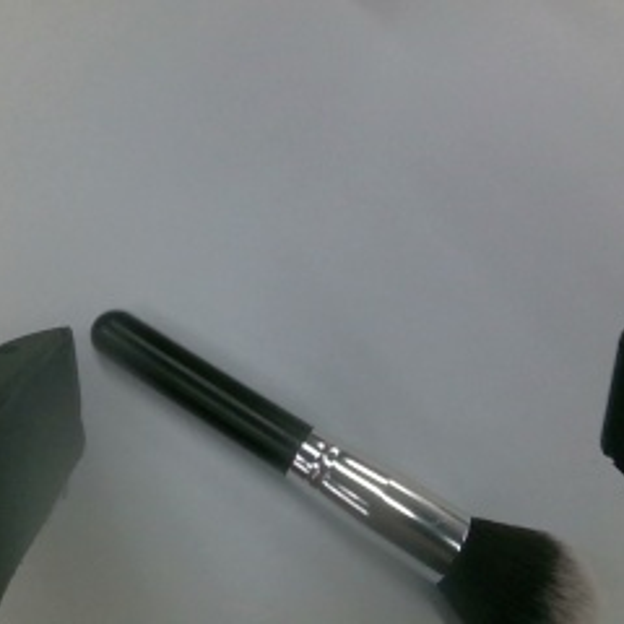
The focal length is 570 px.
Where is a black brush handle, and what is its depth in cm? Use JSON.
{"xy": [240, 412], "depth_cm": 16.9}
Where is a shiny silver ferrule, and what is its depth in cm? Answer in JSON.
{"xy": [393, 508], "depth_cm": 15.6}
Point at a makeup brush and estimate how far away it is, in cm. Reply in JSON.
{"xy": [508, 578], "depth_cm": 14.3}
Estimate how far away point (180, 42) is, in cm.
24.7
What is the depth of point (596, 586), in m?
0.162
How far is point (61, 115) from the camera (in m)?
0.232
